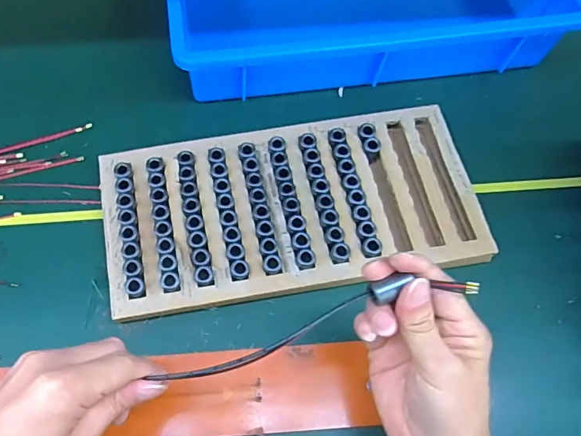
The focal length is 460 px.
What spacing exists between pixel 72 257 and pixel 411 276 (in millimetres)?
315

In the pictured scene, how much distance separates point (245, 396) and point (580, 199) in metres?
0.396

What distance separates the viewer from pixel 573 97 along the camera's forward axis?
54.8 cm

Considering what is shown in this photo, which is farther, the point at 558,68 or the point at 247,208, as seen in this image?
the point at 558,68

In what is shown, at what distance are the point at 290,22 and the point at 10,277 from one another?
1.414 ft

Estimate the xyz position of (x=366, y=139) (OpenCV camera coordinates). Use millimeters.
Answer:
(74, -76, 485)

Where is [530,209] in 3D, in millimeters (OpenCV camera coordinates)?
(247, -5, 508)

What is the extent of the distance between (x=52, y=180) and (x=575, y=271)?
1.755 feet

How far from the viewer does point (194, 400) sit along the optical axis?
14.79 inches

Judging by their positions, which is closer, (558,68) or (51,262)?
(51,262)

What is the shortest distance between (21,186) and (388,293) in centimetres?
39.1

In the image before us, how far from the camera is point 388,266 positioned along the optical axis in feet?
1.001

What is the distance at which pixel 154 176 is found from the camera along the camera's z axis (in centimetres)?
44.6

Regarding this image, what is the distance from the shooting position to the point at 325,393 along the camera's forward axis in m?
0.385

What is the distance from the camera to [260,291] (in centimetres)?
41.3

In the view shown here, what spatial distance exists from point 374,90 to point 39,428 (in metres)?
0.471

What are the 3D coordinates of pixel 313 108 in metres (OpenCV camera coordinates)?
(0.023, -0.124, 0.551)

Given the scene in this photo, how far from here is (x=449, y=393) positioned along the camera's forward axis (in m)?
0.289

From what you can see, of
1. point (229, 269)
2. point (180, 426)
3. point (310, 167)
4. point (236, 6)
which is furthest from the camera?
point (236, 6)

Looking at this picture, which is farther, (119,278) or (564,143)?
(564,143)

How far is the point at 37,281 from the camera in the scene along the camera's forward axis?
0.414 metres

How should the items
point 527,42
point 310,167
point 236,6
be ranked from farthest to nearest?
1. point 236,6
2. point 527,42
3. point 310,167

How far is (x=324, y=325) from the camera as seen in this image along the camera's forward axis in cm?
41.9
